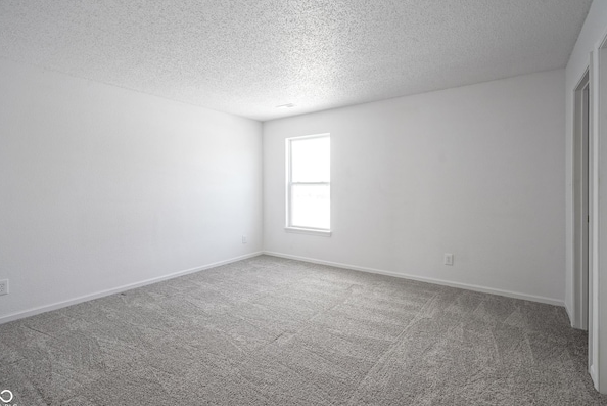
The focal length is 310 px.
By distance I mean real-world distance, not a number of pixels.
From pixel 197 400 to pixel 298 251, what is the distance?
3.49m

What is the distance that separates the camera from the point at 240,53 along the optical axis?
9.10 feet

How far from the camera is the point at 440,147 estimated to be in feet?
12.7

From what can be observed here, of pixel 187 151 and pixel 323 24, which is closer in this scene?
pixel 323 24

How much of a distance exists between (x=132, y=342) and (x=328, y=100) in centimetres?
359

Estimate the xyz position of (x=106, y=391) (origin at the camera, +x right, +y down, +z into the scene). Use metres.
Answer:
(-1.19, 1.13, 1.84)

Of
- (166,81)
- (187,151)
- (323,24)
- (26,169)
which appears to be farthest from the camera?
(187,151)

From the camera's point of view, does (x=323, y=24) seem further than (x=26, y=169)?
No

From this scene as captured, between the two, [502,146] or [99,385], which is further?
[502,146]

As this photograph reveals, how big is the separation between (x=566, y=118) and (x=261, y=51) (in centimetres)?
303

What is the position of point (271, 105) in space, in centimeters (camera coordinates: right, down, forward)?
(-48, -143, 451)

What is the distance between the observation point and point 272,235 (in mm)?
5539

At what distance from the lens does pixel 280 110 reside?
190 inches

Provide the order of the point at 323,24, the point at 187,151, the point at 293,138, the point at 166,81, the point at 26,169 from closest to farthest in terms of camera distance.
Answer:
the point at 323,24 < the point at 26,169 < the point at 166,81 < the point at 187,151 < the point at 293,138

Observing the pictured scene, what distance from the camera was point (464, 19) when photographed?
7.43 feet

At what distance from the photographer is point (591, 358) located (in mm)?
2025

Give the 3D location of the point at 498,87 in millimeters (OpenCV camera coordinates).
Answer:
(2190, -1304, 3494)

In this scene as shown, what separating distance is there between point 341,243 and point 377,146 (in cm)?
154

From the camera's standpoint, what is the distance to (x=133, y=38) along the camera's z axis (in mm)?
2454

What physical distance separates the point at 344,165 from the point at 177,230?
2.61 metres

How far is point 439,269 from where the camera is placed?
3.92 metres

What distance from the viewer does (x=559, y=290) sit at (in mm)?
3230

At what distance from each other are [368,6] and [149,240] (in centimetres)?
358
